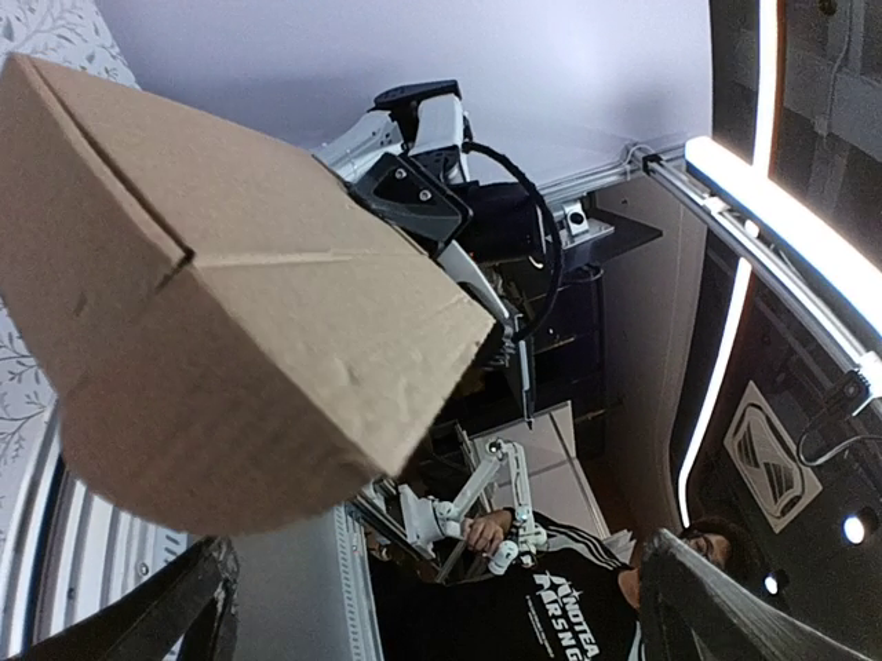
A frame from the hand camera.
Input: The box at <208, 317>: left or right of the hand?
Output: left
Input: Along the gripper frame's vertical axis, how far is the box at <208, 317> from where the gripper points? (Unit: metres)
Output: 0.063m up
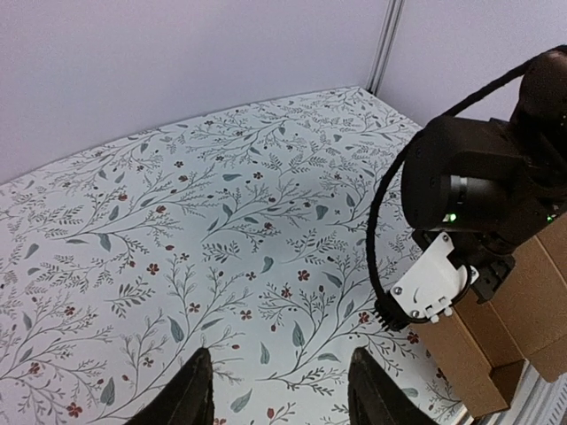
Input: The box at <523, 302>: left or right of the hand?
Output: right
